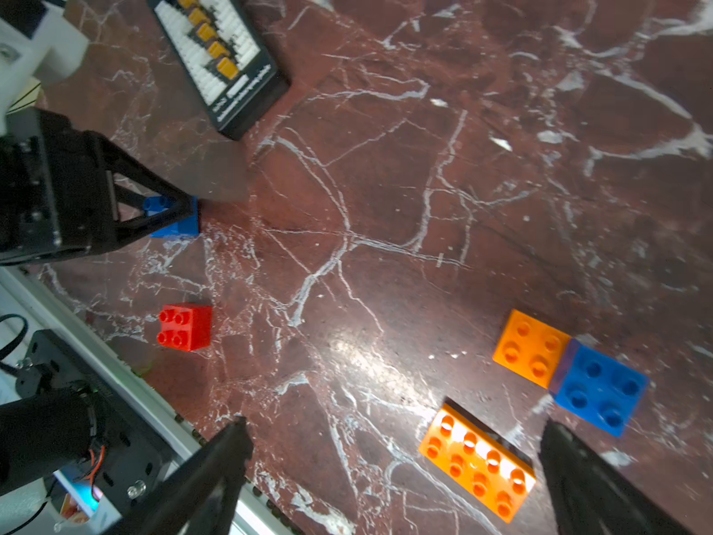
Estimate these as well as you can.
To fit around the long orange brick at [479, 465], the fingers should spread 1.4 in.
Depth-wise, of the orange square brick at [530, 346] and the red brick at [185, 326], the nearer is the orange square brick.
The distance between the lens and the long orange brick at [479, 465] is 7.3 in.
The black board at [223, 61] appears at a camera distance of 9.2 in.
